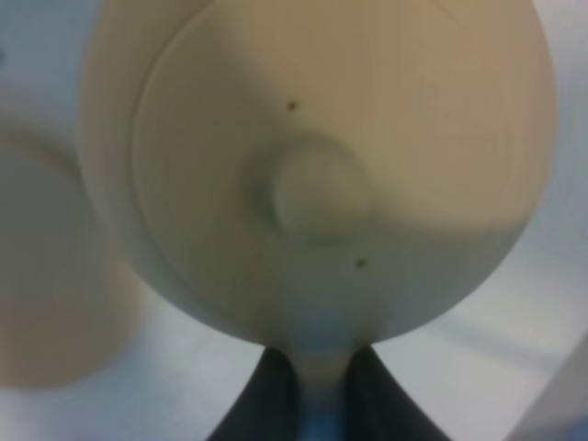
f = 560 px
Kindly provide the distance between point (170, 409) and point (61, 155). Give it in millimeters. Format: JSON Answer: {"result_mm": 117}
how about point (586, 36), is it farther than 260 millimeters from the camera
Format: JSON Answer: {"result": false}
depth of point (61, 155)
Give it in millimeters. Format: JSON Answer: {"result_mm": 201}
How far off is point (170, 409) from whoever took this picture (millimeters)? Format: JSON Answer: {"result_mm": 243}
From where this photo was taken, how far away is point (560, 366) (millimeters)? Format: JSON Answer: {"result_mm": 232}
How far from point (560, 366) is point (565, 379) (millimeters)? Format: JSON Answer: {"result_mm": 8}
